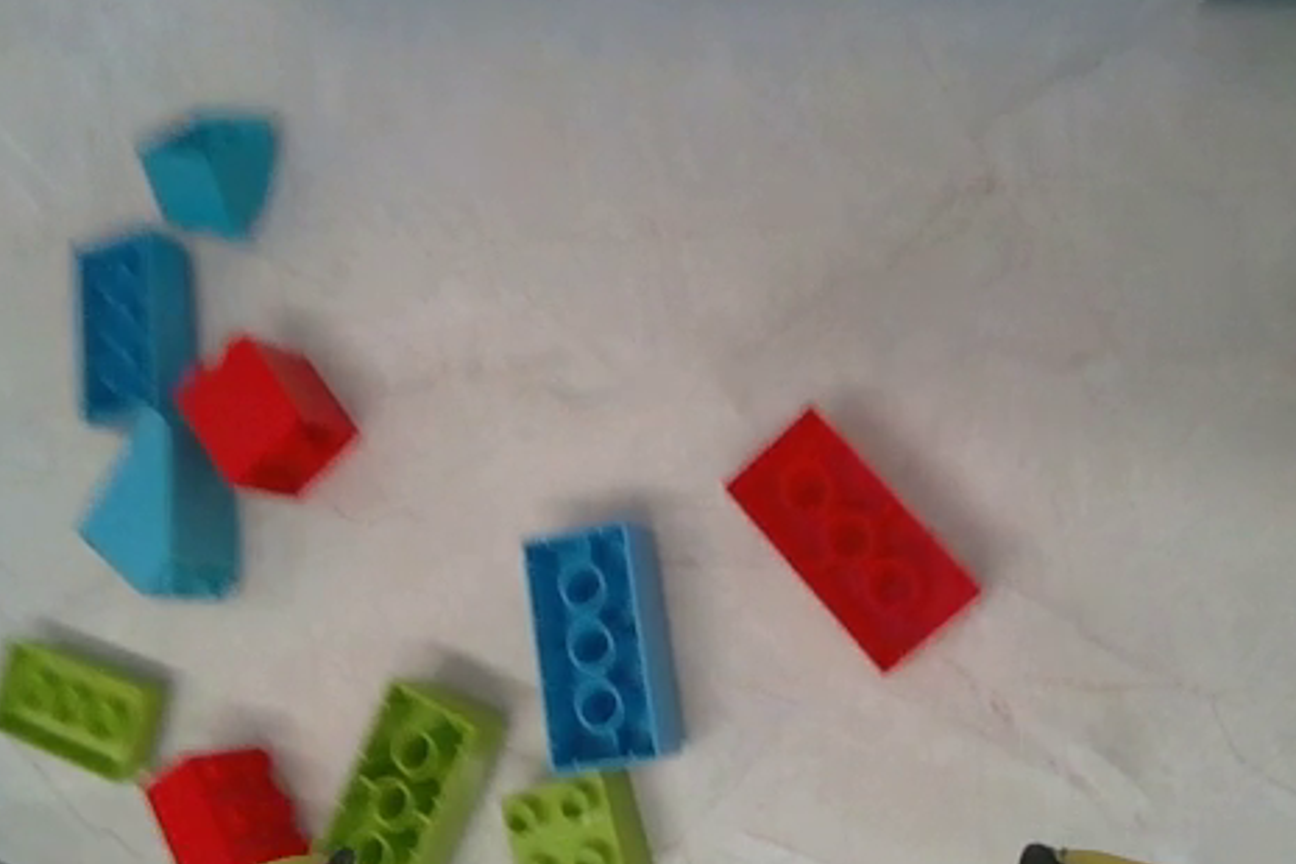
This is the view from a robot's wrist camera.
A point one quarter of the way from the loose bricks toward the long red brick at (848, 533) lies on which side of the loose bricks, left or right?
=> right
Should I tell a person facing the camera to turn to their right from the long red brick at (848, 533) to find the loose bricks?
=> yes
